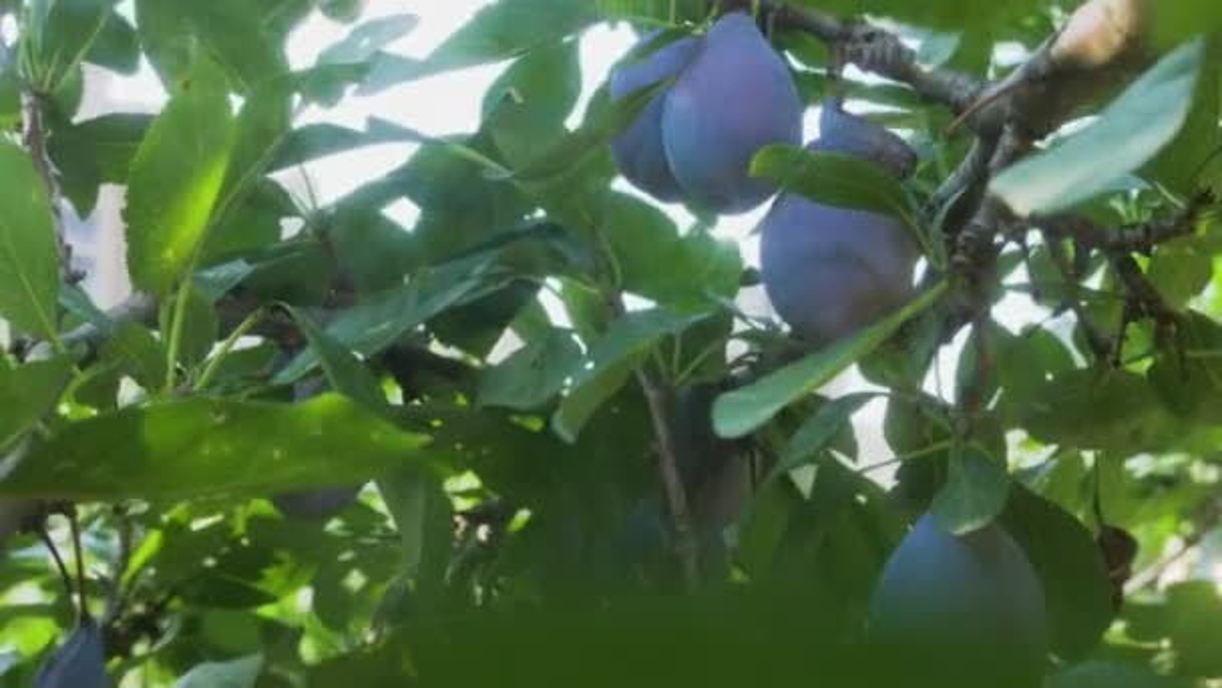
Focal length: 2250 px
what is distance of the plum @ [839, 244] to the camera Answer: ~585 mm
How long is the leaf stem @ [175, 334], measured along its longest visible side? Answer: ~34 mm
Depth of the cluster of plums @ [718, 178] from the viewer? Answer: ~615 mm
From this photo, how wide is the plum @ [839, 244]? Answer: ~41 mm
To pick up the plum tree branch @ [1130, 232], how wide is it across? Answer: ~7 mm
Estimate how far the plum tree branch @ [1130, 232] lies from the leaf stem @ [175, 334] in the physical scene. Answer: ~250 mm
